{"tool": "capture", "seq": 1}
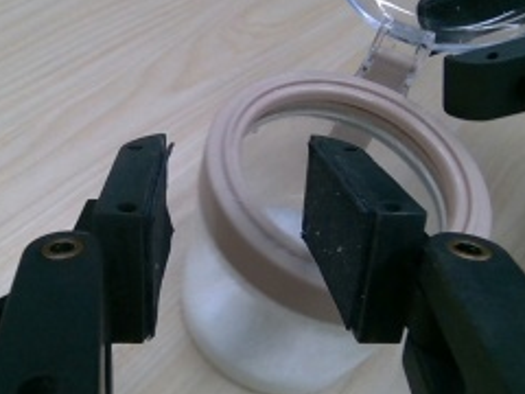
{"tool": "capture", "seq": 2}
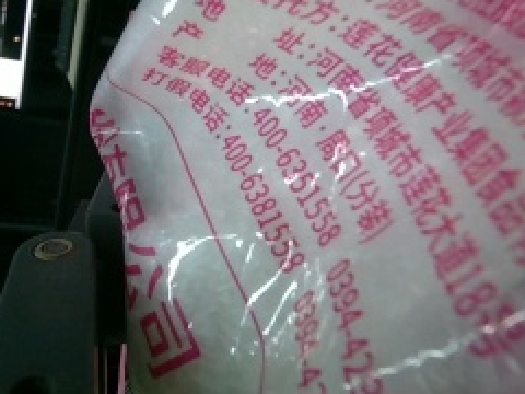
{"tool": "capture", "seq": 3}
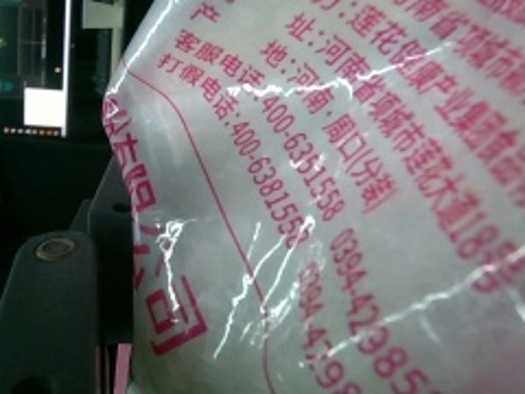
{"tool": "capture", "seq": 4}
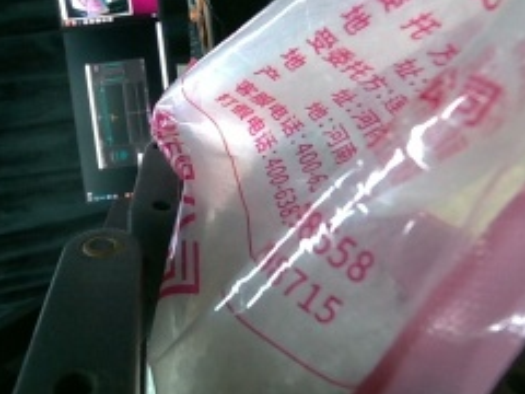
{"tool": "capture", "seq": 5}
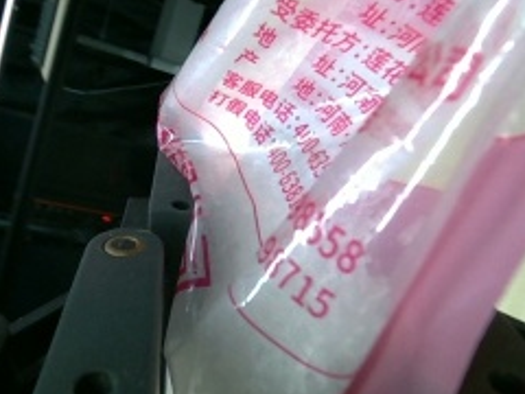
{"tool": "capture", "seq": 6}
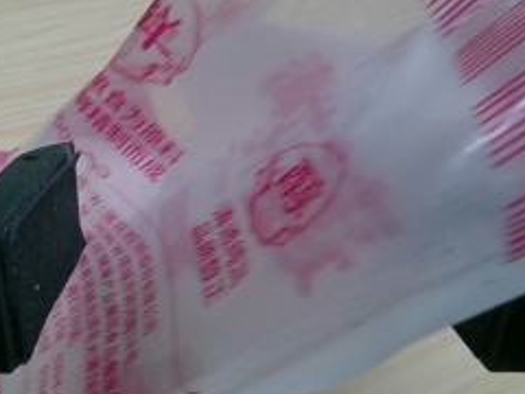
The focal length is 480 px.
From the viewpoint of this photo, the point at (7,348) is 2.8 inches away.
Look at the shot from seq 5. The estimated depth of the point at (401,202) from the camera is 2.4 inches.
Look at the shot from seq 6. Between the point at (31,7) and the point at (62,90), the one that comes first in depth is the point at (62,90).
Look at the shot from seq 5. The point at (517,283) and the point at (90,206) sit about 76.4 inches from each other.
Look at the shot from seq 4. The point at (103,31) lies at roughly 73.4 inches from the camera.
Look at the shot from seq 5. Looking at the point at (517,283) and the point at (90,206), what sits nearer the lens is the point at (517,283).
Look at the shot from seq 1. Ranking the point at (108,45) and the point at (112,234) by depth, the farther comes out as the point at (108,45).
